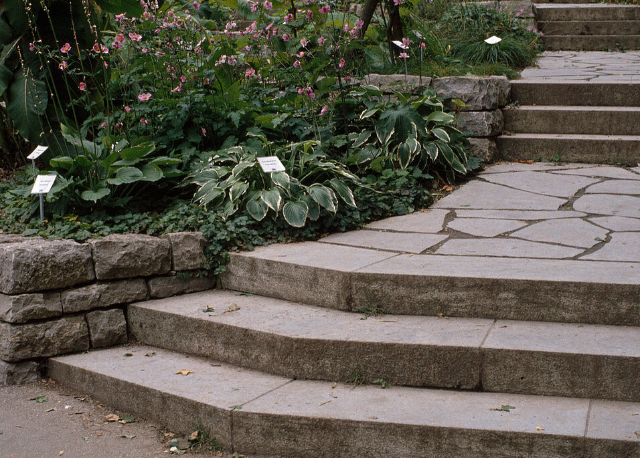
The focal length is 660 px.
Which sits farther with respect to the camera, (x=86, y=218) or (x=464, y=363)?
(x=86, y=218)

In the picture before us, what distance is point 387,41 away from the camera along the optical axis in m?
6.12

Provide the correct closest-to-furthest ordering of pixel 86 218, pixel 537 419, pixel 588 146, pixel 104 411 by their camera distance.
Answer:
pixel 537 419 → pixel 104 411 → pixel 86 218 → pixel 588 146

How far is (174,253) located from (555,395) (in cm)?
202

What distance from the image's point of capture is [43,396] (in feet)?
10.6

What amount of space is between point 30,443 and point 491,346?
6.43 ft

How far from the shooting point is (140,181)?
3.96 meters

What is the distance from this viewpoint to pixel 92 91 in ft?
15.4

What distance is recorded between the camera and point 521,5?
329 inches

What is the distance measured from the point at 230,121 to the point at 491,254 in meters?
2.07

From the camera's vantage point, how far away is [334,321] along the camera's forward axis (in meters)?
3.08

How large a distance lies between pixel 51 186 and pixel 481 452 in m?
2.53

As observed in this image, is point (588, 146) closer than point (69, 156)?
No

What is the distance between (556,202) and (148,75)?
9.42ft

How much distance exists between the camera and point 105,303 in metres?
3.46

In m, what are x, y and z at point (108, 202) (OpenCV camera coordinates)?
(-1.21, -0.15, 3.78)

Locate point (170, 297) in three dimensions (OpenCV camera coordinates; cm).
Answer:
(-81, 37, 360)

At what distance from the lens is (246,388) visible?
286cm

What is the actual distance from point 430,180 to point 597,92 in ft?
6.31

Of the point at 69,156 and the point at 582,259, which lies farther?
the point at 69,156

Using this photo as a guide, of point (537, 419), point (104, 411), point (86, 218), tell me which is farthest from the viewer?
point (86, 218)

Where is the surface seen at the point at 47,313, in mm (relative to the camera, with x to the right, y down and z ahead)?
(-1364, 422, 3302)

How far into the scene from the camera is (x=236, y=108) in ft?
14.7
